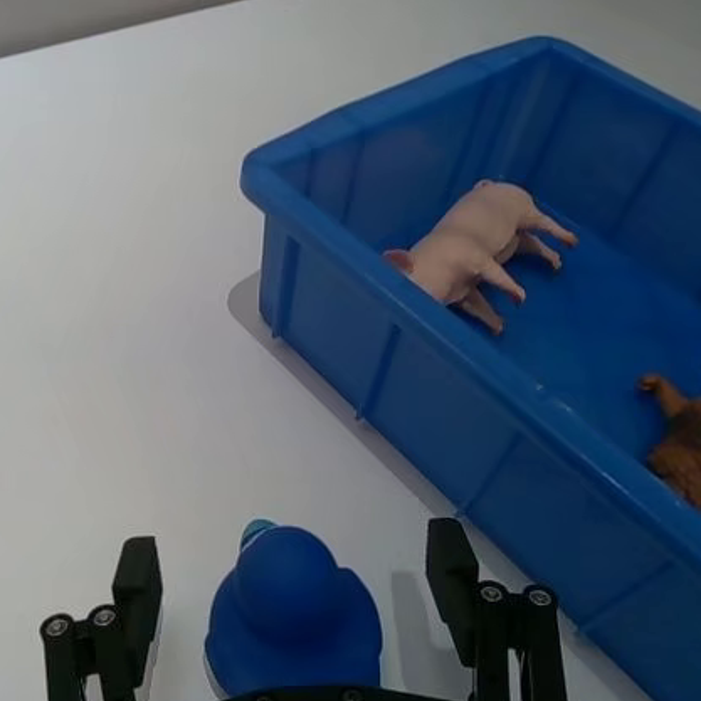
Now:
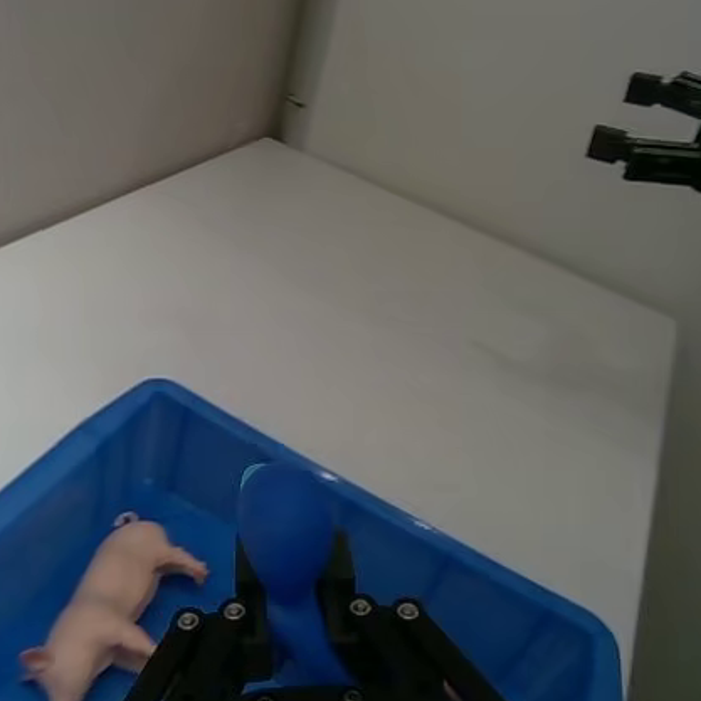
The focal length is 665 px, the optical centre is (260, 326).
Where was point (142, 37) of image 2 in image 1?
out of view
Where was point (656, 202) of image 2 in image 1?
out of view
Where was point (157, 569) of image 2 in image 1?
[519, 230]
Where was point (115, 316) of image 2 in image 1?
[466, 44]
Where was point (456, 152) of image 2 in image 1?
out of view
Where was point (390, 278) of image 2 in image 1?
out of view
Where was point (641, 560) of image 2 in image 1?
out of view
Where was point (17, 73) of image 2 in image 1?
out of view
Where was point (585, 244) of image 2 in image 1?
out of view
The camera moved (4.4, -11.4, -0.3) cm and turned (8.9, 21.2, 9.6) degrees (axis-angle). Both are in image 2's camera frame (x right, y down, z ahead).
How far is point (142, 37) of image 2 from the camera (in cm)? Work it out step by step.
In image 1: out of view, so can't triangulate
Depth by eye ≈ 54.9 cm
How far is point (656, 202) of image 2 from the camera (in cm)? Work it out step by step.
In image 1: out of view, so can't triangulate
Depth by eye ≈ 63.1 cm
